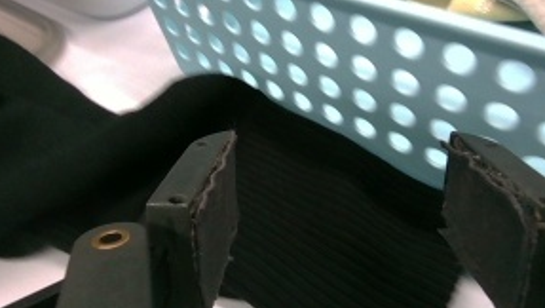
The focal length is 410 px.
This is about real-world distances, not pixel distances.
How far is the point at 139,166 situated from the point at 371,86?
0.334 ft

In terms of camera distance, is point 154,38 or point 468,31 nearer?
point 468,31

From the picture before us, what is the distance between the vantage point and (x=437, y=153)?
0.14 metres

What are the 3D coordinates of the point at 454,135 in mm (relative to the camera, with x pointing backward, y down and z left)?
(-118, -5, -54)

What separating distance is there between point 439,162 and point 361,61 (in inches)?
1.86

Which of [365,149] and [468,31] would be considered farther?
[365,149]

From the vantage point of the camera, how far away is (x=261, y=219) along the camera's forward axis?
0.526 feet

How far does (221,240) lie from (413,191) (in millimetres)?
94

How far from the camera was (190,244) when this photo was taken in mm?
72

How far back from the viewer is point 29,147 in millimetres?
206

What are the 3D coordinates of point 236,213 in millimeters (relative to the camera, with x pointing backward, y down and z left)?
(-103, 15, 9)

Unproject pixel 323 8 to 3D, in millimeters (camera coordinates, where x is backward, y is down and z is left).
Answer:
(-126, -45, -16)

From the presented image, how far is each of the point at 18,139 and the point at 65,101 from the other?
2.9 centimetres

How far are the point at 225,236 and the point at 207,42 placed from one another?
0.12 m

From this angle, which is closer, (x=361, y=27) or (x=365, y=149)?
(x=361, y=27)

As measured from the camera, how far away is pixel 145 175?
181 mm

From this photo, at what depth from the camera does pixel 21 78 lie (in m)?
0.24

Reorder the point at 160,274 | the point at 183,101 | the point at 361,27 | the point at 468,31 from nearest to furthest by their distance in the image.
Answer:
1. the point at 160,274
2. the point at 468,31
3. the point at 361,27
4. the point at 183,101

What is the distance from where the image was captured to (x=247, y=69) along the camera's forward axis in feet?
0.60

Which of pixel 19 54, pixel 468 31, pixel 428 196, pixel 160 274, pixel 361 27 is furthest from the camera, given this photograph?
pixel 19 54

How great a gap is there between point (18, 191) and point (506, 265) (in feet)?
0.57

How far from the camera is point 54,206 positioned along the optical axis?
0.565 ft

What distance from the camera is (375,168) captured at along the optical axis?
0.16 metres
